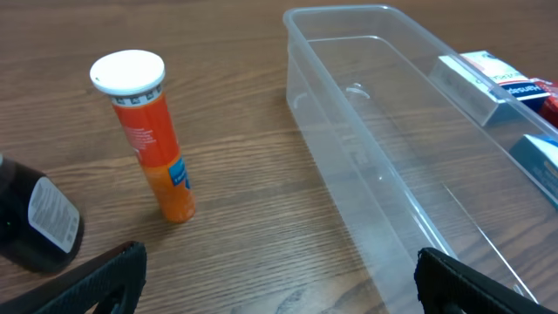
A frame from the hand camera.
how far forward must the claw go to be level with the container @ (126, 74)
0.066 metres
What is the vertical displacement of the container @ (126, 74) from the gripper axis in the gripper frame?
up by 0.049 metres
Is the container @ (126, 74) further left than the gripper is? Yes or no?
yes
